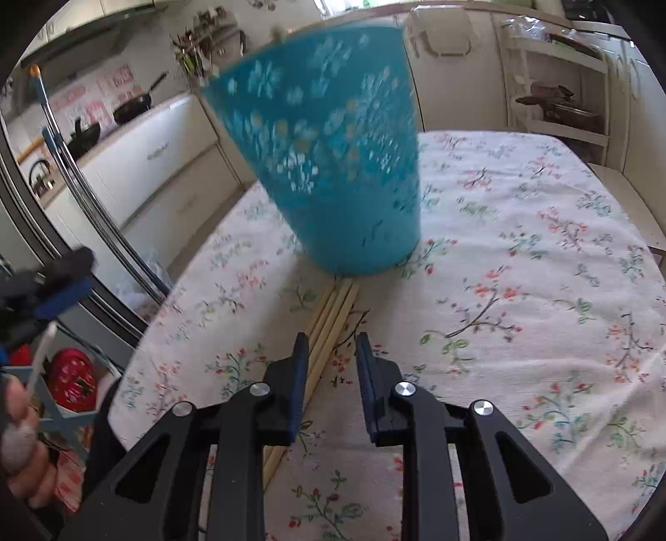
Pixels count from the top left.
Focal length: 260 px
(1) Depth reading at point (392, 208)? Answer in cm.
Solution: Approximately 15 centimeters.
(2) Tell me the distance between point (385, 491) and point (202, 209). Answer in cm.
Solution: Approximately 145 centimeters.
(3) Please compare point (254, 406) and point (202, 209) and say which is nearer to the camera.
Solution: Point (254, 406).
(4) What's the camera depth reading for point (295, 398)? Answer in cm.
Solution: Approximately 8 centimeters.
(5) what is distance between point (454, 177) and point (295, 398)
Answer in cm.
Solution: Approximately 26 centimeters.
